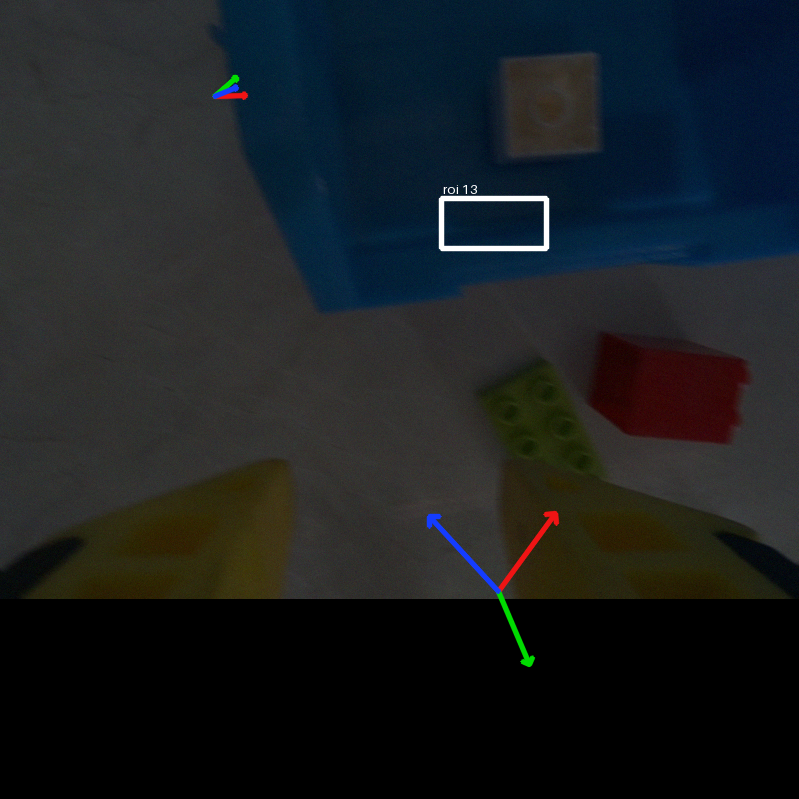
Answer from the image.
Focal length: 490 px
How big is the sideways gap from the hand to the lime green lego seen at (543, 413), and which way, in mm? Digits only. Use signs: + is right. +58
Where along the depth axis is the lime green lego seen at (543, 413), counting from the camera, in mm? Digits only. 191
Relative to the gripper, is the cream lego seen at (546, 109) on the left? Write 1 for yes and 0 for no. 0
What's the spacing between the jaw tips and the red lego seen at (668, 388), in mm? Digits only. 122
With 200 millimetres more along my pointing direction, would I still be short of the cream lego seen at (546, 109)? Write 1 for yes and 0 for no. 0
